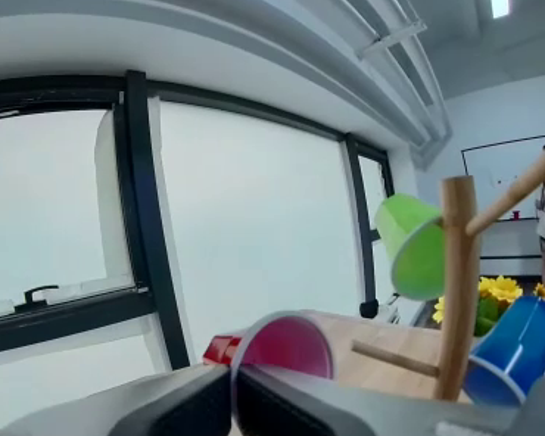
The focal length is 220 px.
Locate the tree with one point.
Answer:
(457,289)

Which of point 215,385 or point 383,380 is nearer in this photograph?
point 215,385

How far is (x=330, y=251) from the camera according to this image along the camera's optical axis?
5.296 ft

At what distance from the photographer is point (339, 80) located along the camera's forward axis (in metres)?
1.43

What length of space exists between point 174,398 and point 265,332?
0.07 meters

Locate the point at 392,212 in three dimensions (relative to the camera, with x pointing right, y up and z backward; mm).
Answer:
(99, 6, -180)

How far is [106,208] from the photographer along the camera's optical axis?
684mm

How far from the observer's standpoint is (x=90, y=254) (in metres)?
0.62

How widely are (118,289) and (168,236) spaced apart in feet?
0.94

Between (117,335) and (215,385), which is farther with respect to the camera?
(117,335)

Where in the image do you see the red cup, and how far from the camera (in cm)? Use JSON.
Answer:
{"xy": [282, 348], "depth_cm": 12.6}

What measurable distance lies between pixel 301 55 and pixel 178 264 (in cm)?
125.0

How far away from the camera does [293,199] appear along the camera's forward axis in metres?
1.41

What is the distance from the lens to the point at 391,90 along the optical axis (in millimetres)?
1659

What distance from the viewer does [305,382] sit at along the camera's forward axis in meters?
0.08

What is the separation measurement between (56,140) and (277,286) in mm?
1236

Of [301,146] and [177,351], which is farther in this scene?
[301,146]

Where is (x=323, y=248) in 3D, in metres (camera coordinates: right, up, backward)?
(0.356, -0.205, -1.554)

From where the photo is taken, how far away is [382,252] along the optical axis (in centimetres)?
220.5
